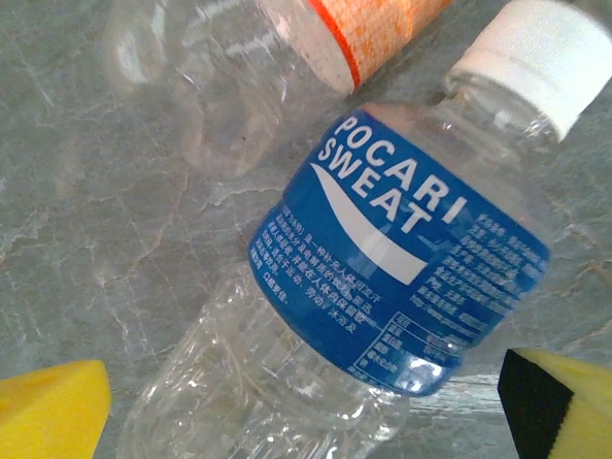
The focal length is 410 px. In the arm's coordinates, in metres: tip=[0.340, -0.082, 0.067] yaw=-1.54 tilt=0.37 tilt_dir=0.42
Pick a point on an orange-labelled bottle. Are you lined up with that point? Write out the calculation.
Orange-labelled bottle: pixel (384, 12)
Spot straight below the gripper: (301, 369)
Error right in the image ≈ 0.019 m
Error up in the image ≈ 0.080 m
Image right, in the arm's axes = (cos(yaw), sin(yaw)) = (cos(-1.54), sin(-1.54)) = (0.031, -1.000)
Image up, in the arm's axes = (-sin(yaw), cos(yaw)) = (1.000, 0.031)
Move = error right × image right + error up × image up = 0.019 × (0.031, -1.000) + 0.080 × (1.000, 0.031) = (0.081, -0.017) m
Target = tip + move = (0.340, -0.082) + (0.081, -0.017) = (0.421, -0.099) m
Length of the move = √(0.081² + (-0.017)²) = 0.083 m
Lined up (within 0.02 m)? 0.083 ≥ 0.02, so no
